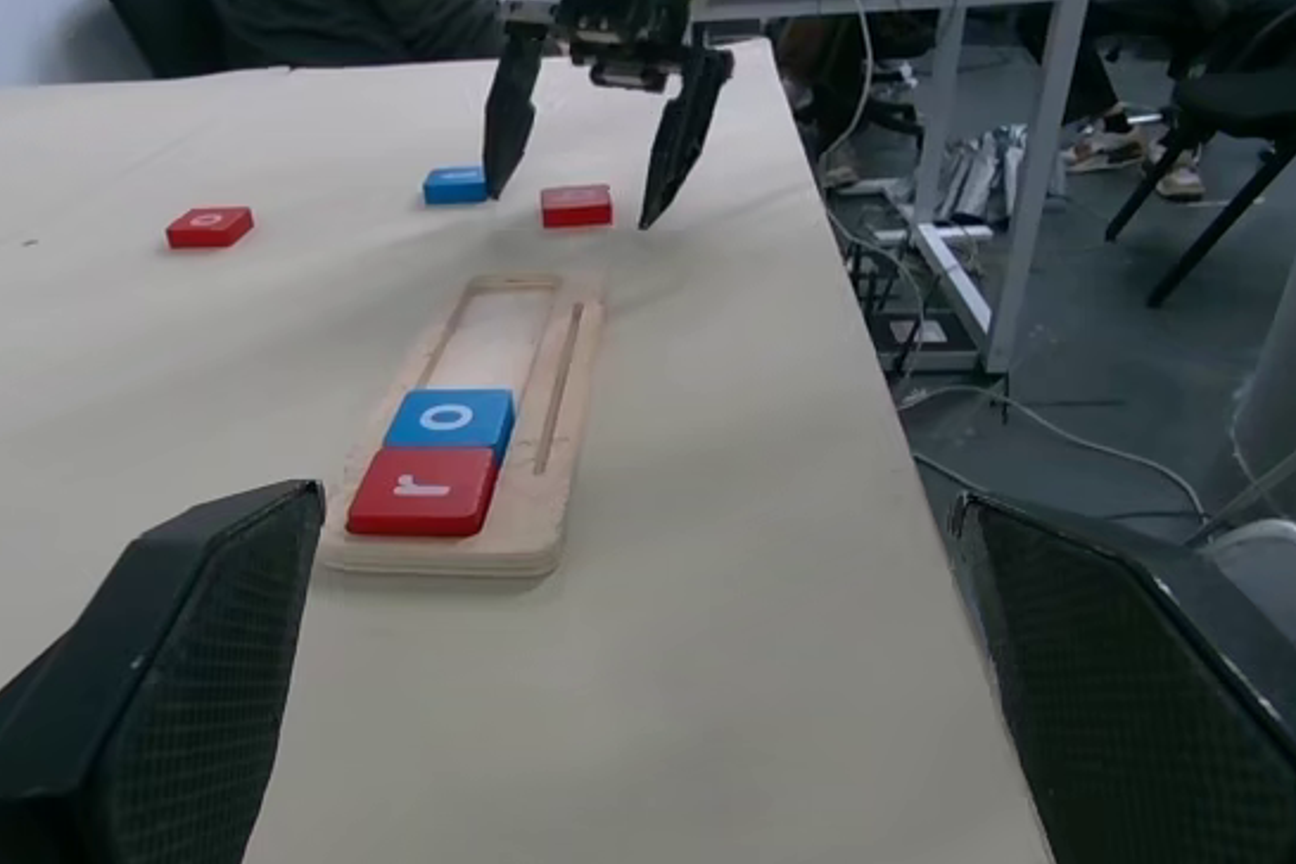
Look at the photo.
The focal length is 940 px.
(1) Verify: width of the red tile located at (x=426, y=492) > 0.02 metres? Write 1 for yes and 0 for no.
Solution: 1
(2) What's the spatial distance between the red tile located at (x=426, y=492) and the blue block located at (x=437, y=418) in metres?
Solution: 0.033
